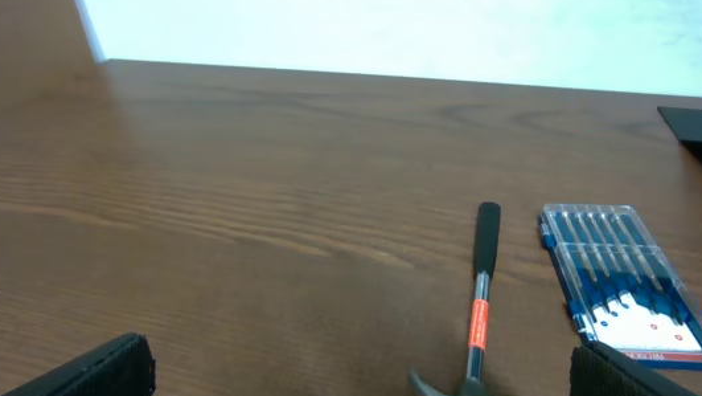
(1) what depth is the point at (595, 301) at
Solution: 26.3cm.
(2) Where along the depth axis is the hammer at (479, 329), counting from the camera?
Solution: 24.3cm.
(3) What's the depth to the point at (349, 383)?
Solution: 23.4cm.
